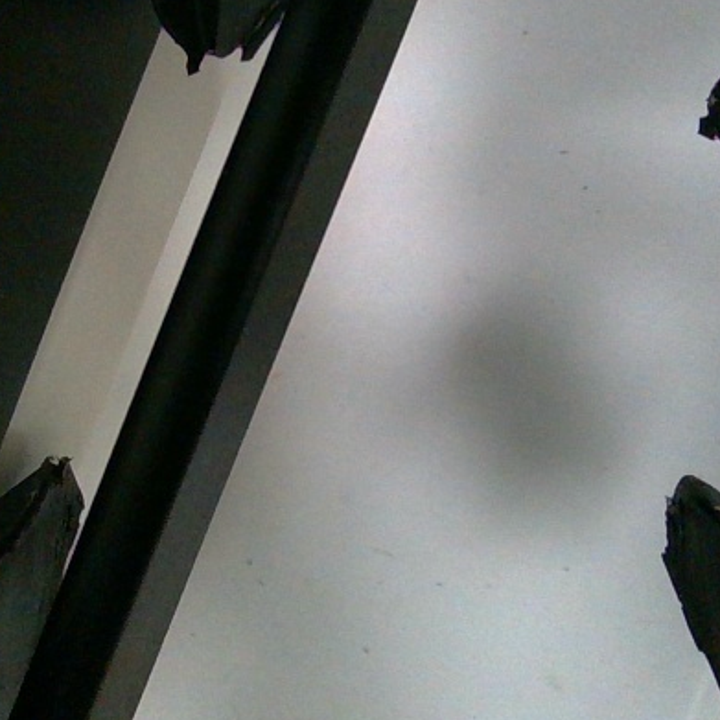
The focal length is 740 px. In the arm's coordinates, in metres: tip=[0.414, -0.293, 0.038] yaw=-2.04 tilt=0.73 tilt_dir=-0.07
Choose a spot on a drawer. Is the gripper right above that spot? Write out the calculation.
Drawer: pixel (278, 102)
Spot straight below the gripper: (454, 444)
Gap right in the image ≈ -0.003 m
Gap up in the image ≈ 0.041 m
Image right, in the arm's axes = (cos(yaw), sin(yaw)) = (cos(-2.04), sin(-2.04)) = (-0.452, -0.892)
Image up, in the arm's axes = (-sin(yaw), cos(yaw)) = (0.892, -0.452)
Move = gap right × image right + gap up × image up = -0.003 × (-0.452, -0.892) + 0.041 × (0.892, -0.452) = (0.038, -0.016) m
New position = tip + move = (0.414, -0.293) + (0.038, -0.016) = (0.452, -0.309) m
Distance to move = √(0.038² + (-0.016)²) = 0.041 m
Lined up (within 0.02 m)? 0.041 ≥ 0.02, so no
